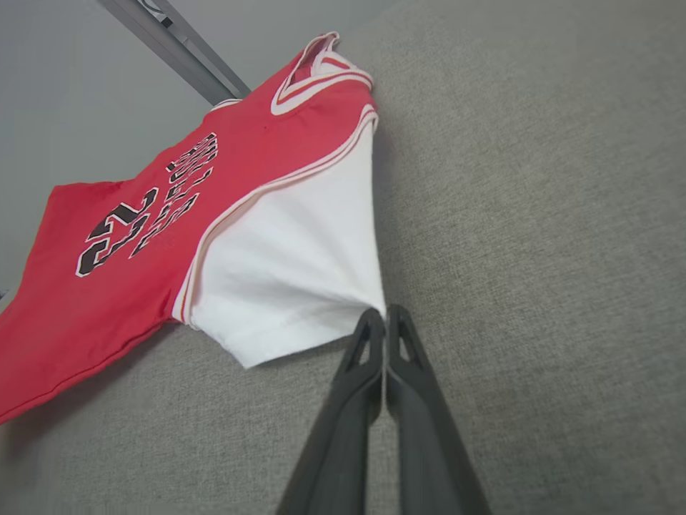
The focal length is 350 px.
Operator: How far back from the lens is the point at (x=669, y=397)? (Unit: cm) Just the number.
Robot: 9
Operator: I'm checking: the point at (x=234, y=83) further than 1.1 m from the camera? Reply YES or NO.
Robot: NO
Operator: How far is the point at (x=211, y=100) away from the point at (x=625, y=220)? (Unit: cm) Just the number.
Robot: 68
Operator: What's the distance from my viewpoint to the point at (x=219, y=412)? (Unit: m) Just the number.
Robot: 0.16
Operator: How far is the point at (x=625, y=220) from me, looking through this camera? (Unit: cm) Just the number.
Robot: 11
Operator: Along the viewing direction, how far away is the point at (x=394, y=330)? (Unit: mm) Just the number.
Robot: 89
